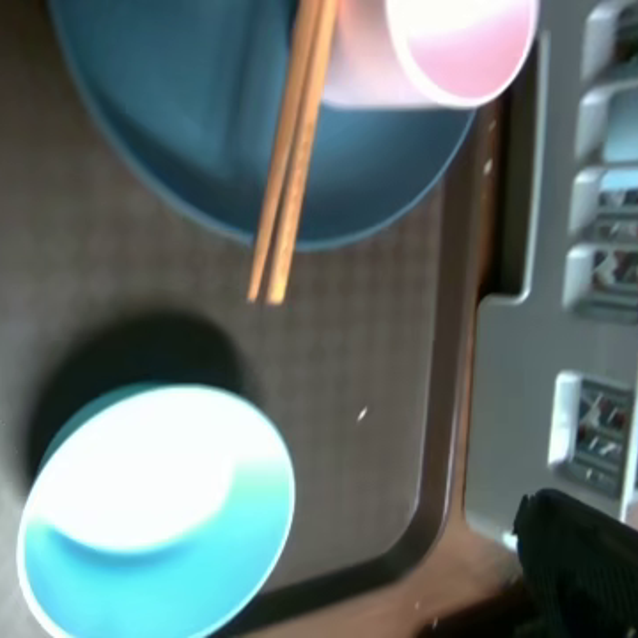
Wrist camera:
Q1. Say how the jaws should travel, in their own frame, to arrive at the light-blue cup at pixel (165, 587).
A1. left 0.037m, down 0.164m, forward 0.119m

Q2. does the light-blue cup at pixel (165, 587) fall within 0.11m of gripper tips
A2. nope

